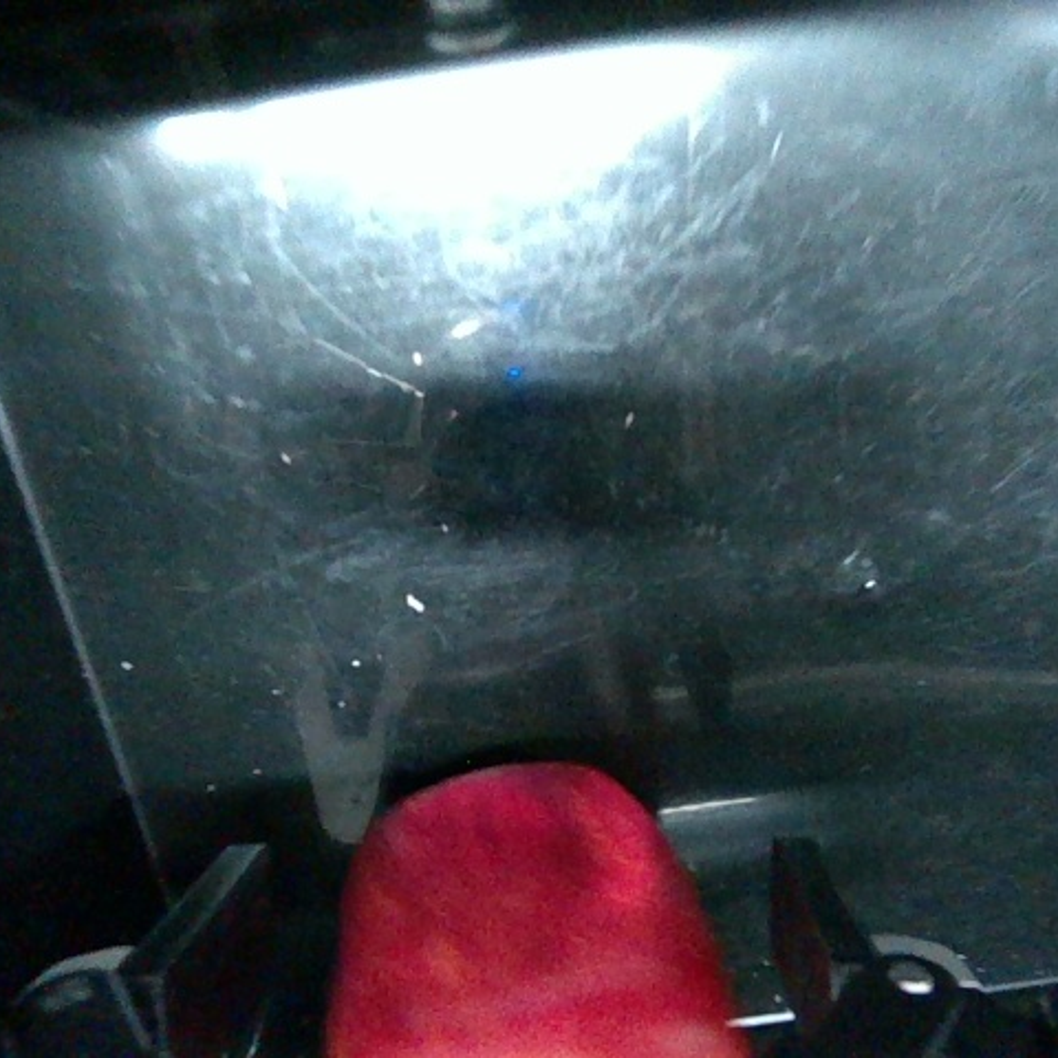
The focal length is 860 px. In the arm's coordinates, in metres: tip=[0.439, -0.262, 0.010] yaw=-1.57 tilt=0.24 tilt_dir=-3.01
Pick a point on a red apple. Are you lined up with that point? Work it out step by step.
Red apple: pixel (525, 915)
Where the gripper would land: (528, 806)
Gap right in the picture: about 0.002 m
Gap up in the picture: about 0.015 m, after correcting for the viewing angle (in raw pixels, the point is below the landing spot)
Picture right, in the arm's axes = (cos(yaw), sin(yaw)) = (cos(-1.57), sin(-1.57)) = (0.001, -1.000)
Picture up, in the arm's axes = (-sin(yaw), cos(yaw)) = (1.000, 0.001)
Move = gap right * picture right + gap up * picture up = 0.002 * (0.001, -1.000) + 0.015 * (1.000, 0.001) = (0.015, -0.002) m
Target = tip + move = (0.439, -0.262) + (0.015, -0.002) = (0.454, -0.264) m
Length of the move = sqrt(0.015^2 + (-0.002)^2) = 0.015 m
Lined up (within 0.02 m)? 0.015 < 0.02, so yes
